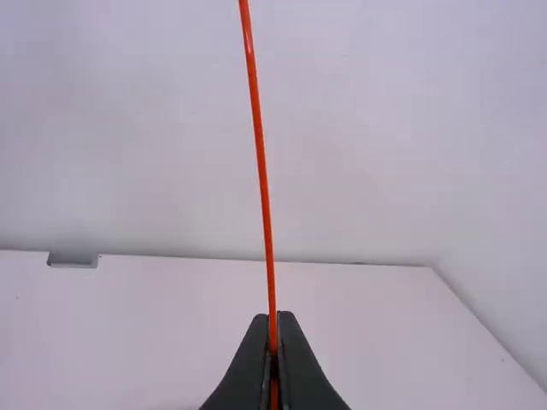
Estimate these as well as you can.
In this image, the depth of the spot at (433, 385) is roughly 54 centimetres.
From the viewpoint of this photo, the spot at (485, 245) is 77 centimetres away.
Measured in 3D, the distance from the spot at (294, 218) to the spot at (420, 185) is 29 centimetres.
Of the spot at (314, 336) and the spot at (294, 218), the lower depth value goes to the spot at (314, 336).
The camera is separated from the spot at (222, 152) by 51 centimetres.
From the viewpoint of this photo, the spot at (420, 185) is 70 centimetres away.
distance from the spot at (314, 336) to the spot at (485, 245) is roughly 50 centimetres
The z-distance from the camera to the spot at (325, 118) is 54 centimetres.
